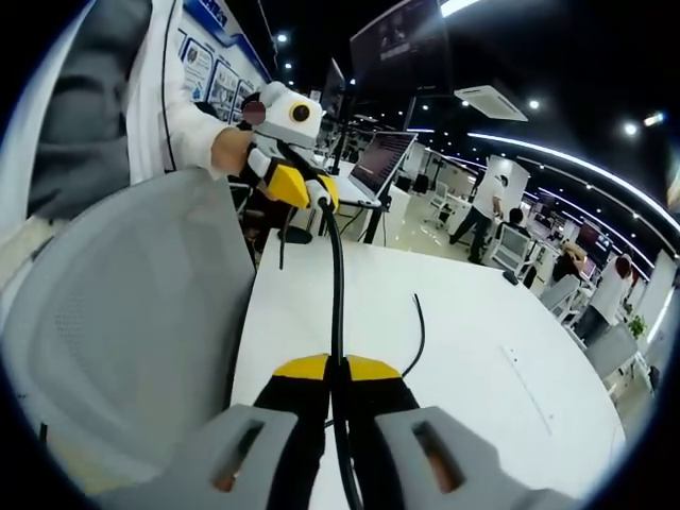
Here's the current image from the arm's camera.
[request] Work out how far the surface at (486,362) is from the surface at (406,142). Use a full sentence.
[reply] The Euclidean distance from the surface at (486,362) to the surface at (406,142) measures 61.8 cm.
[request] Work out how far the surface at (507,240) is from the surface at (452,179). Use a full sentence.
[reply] The Euclidean distance from the surface at (507,240) to the surface at (452,179) measures 354.3 cm.
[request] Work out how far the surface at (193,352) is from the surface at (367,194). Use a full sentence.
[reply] The Euclidean distance from the surface at (193,352) to the surface at (367,194) measures 62.1 cm.
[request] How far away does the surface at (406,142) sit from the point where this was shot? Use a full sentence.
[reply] The surface at (406,142) appears at a camera distance of 58.3 cm.
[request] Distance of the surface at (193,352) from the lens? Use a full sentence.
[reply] The camera's distance to the surface at (193,352) comes out to 23.2 cm.
